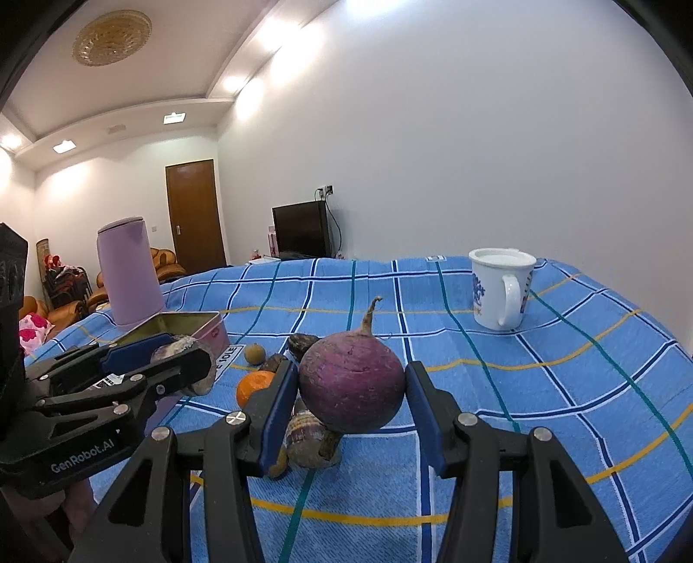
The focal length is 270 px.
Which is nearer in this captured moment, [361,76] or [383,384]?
[383,384]

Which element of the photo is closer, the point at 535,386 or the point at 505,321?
the point at 535,386

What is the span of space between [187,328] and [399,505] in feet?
1.239

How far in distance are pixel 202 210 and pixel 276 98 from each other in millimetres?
2527

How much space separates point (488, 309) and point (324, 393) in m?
0.294

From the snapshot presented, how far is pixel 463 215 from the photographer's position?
1.205 metres

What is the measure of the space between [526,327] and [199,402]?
41.1cm

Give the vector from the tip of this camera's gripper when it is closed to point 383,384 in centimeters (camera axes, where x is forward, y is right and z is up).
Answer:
(-2.8, 1.3, 0.2)

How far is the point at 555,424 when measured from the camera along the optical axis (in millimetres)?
150

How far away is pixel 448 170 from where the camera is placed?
1.183 meters

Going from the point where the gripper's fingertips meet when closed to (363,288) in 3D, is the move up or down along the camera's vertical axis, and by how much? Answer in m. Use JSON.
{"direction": "up", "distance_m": 0.053}

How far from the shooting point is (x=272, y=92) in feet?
6.848

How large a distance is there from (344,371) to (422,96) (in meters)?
1.565

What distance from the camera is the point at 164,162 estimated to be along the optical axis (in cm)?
314.8

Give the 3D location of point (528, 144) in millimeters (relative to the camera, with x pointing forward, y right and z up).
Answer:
(824, 786, 675)

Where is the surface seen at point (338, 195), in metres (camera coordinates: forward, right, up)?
(1.839, -0.074, 0.747)

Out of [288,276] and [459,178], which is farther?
[459,178]

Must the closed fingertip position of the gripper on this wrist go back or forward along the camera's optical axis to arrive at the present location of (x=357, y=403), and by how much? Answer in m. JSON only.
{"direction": "back", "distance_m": 0.032}

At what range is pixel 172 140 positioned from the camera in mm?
3126

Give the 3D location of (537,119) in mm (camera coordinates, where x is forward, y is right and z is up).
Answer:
(737, 821, 777)

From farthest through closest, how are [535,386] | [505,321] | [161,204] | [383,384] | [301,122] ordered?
[161,204] → [301,122] → [505,321] → [535,386] → [383,384]

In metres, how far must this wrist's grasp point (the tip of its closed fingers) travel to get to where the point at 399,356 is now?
0.171

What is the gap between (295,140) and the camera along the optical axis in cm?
202.5

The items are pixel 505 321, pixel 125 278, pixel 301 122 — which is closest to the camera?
pixel 505 321

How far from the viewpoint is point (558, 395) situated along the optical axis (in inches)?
7.19

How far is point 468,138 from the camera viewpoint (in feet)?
3.385

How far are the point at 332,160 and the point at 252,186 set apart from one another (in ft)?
5.118
